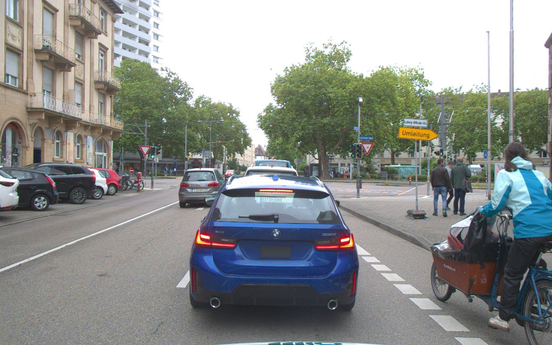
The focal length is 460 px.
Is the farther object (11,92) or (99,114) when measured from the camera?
(99,114)

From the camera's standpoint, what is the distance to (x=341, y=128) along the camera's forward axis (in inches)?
2766

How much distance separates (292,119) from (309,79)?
6.15 meters

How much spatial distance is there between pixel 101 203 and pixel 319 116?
58.2 metres

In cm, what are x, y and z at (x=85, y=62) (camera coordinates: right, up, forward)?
(-1542, 807, 3676)

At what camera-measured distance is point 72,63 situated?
31.9 m

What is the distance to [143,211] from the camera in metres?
17.3

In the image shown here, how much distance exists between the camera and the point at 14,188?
14.0m

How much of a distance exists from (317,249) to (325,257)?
11 cm

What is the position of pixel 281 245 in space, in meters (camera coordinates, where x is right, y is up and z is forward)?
(0.01, -0.69, 4.42)

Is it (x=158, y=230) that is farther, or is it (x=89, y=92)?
(x=89, y=92)

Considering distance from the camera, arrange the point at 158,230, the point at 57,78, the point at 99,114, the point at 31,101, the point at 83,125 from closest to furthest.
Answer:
1. the point at 158,230
2. the point at 31,101
3. the point at 57,78
4. the point at 83,125
5. the point at 99,114

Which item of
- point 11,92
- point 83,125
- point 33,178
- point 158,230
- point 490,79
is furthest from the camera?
point 83,125

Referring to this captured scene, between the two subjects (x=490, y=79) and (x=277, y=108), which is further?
(x=277, y=108)

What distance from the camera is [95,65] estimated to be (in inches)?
1538

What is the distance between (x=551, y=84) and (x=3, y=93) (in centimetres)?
2699

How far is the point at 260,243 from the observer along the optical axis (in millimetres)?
4271

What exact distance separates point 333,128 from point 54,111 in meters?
44.8

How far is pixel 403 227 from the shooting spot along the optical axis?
12181 millimetres

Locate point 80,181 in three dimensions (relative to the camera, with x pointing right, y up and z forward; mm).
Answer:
(-8782, -501, 20377)

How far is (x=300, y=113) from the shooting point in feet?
257

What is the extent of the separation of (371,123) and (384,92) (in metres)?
6.84

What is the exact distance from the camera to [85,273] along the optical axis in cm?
686
